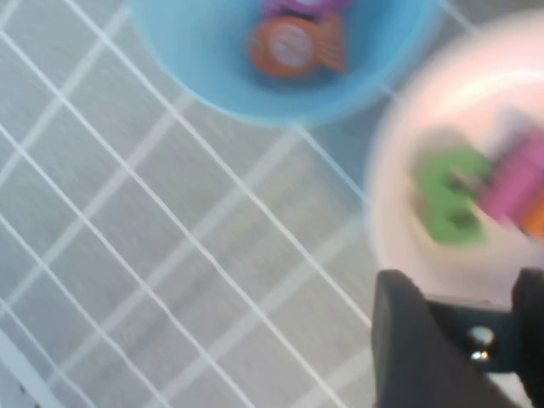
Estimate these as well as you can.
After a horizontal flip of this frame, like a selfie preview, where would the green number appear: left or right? Left.
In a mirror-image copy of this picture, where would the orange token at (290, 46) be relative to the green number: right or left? Right.
